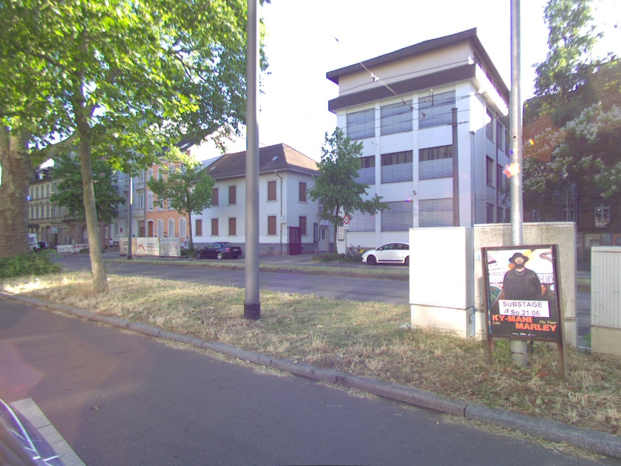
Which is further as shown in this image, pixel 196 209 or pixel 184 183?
pixel 196 209

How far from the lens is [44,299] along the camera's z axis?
30.5 feet

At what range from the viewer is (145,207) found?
2001 inches

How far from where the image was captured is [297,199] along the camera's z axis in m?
37.5

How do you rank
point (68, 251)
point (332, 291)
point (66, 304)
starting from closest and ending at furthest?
point (66, 304)
point (332, 291)
point (68, 251)

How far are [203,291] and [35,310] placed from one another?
3.42m

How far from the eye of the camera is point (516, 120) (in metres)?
3.76

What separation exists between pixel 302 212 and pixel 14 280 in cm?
2664

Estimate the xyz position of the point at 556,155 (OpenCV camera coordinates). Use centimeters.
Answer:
(1549, -471, 2376)

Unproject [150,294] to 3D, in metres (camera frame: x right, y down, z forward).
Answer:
(-3.54, 1.34, 8.76)

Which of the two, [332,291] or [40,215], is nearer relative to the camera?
[332,291]

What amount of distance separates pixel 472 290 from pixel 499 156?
33456 millimetres

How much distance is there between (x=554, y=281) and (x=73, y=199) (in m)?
53.4

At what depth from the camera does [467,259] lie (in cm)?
502

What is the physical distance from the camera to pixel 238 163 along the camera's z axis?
144ft

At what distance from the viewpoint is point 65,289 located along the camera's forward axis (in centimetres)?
1013

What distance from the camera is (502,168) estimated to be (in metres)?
35.3

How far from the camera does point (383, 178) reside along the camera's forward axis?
30220mm

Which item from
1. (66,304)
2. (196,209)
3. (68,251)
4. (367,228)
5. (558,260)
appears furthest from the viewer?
(68,251)

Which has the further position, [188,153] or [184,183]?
[188,153]

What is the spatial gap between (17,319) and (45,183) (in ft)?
252

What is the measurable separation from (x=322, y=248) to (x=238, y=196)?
1023 centimetres

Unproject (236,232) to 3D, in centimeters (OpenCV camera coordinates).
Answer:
(-763, -9, 4032)
